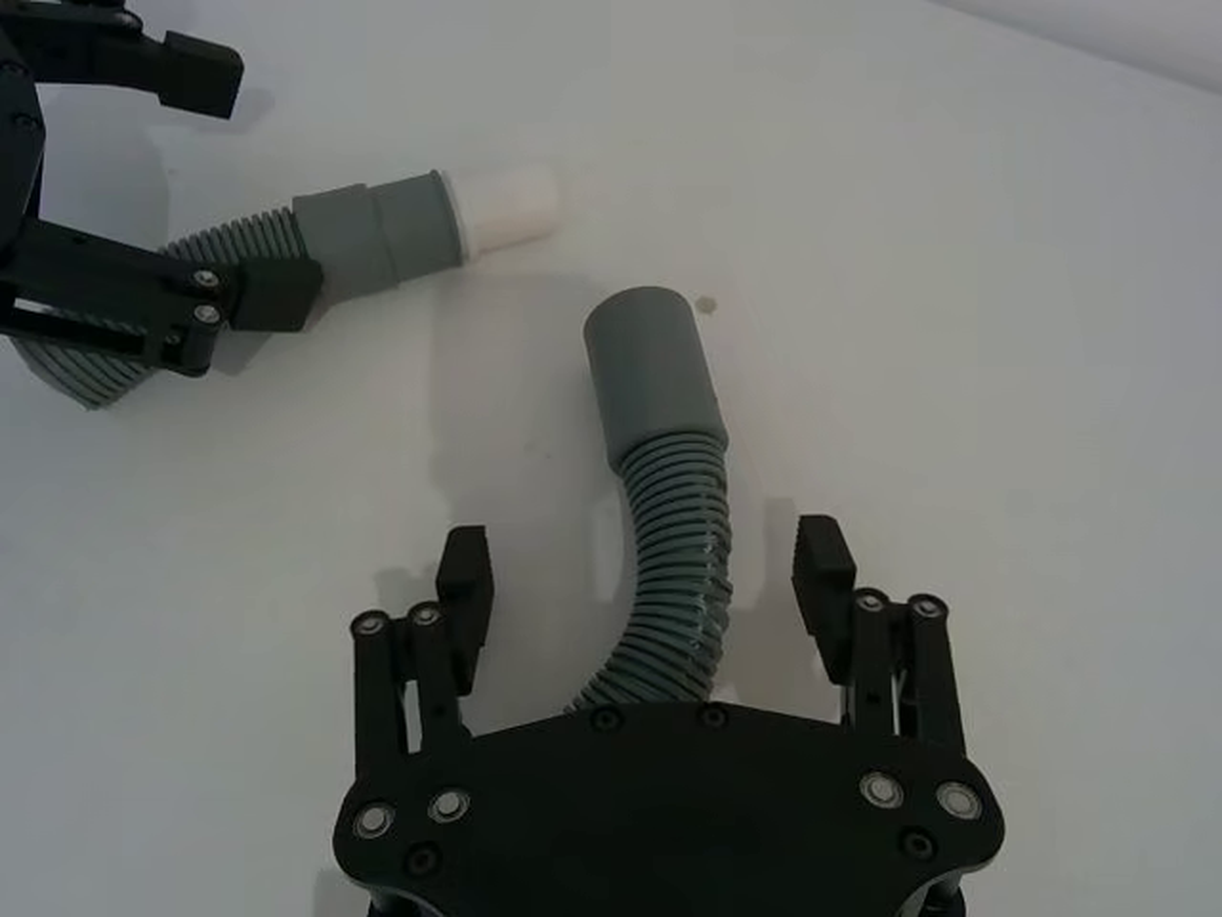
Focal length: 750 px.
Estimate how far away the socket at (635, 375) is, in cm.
14.6
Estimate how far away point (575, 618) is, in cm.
15.2
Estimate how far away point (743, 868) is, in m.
0.092
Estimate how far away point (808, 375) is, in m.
0.165
